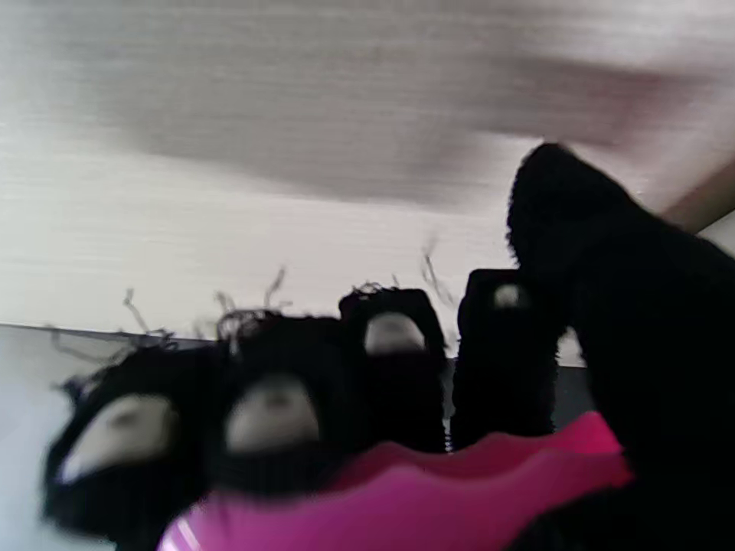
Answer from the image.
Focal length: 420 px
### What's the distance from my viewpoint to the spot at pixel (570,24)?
71 millimeters

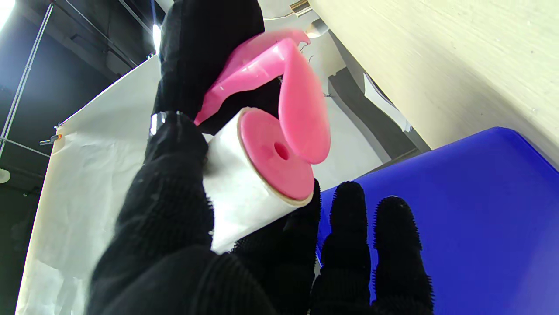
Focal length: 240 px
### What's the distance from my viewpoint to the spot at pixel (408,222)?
115 millimeters

